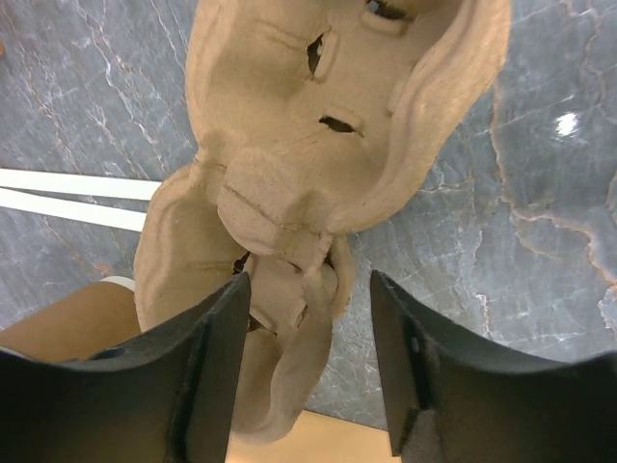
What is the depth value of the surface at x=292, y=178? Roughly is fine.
The z-distance from the camera to the surface at x=292, y=178 is 128mm.
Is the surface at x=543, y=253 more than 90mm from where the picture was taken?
Yes.
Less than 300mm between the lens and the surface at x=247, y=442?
Yes.
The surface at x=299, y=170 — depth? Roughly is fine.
Along the camera's viewing axis, the surface at x=299, y=170 is 130mm out.
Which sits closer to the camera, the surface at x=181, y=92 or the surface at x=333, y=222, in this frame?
When the surface at x=181, y=92 and the surface at x=333, y=222 are compared by distance to the camera, the closer is the surface at x=333, y=222.
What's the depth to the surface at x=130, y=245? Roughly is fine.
The photo places the surface at x=130, y=245 at a depth of 252mm.
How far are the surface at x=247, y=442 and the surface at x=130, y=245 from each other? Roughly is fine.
The vector from the surface at x=247, y=442 to the surface at x=130, y=245 has a length of 154mm.
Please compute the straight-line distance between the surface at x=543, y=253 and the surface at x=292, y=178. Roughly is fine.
distance from the surface at x=543, y=253 to the surface at x=292, y=178 is roughly 149mm
